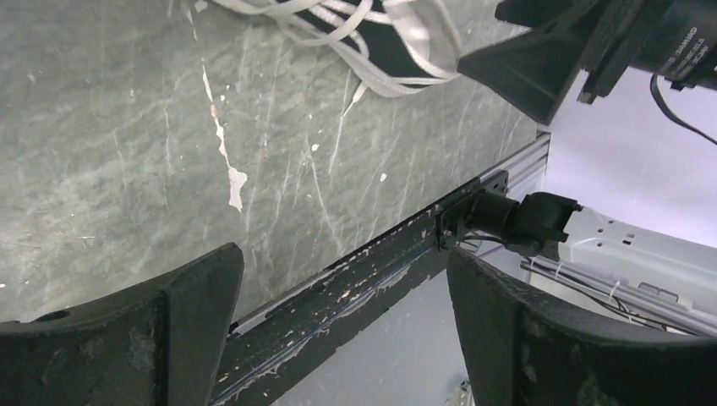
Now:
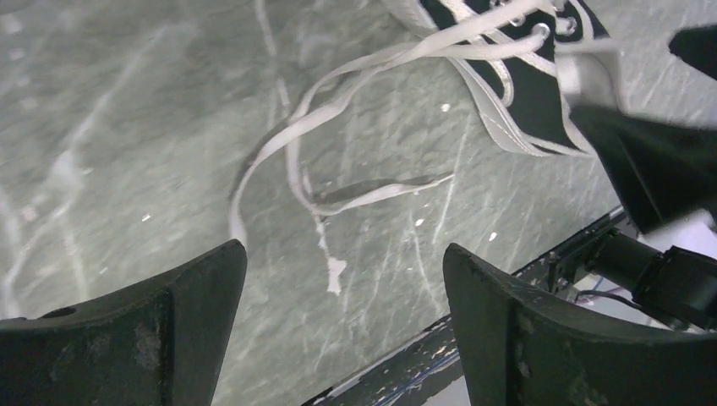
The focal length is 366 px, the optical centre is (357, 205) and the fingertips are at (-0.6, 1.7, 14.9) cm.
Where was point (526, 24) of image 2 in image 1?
out of view
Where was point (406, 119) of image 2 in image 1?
[296, 41]
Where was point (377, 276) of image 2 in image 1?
[278, 197]
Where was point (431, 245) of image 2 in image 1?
[327, 174]
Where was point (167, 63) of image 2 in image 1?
out of view
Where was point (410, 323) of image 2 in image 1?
[313, 258]
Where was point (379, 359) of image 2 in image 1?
[285, 295]
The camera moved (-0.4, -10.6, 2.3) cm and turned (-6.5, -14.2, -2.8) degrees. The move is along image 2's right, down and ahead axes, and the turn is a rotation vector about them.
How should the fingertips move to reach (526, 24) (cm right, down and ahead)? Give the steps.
Match in image 1: out of view, so can't triangulate
Depth by eye ≈ 19.7 cm
Right of the camera ≈ 9.2 cm
Down from the camera ≈ -9.9 cm
Offset = (right, down, depth) - fingertips = (9.2, -9.9, 19.7) - (-0.6, 1.7, 14.9) = (9.8, -11.6, 4.8) cm
If I closed now, would that point be between the fingertips? no
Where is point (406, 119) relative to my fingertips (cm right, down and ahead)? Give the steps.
Match in image 1: (296, 41)
Lens distortion: small
Corrected for the turn = (296, 41) rotated by (6.5, 14.2, 2.8) degrees = (396, -11)
Disparity in y = -11 - 119 = -130 px
Pixels from centre = -11 - 205 = -216 px
Depth = (focal length × move down - pixels from centre × move ahead) / disparity = (366 × (-10.6) - (-216) × 2.3) / (-130) = (-3879.6 - (-496.8)) / (-130) = -3382.8 / (-130) = 26.0 cm
Right of the camera = (x - centre x) × depth / focal length = (406 - 357) × 26.0 / 366 = 3.5 cm
Down from the camera = (y - centre y) × depth / focal length = (119 - 205) × 26.0 / 366 = -6.1 cm
Offset = (right, down, depth) - fingertips = (3.5, -6.1, 26.0) - (-0.6, 1.7, 14.9) = (4.1, -7.8, 11.1) cm
If I closed now, would that point be between the fingertips? no
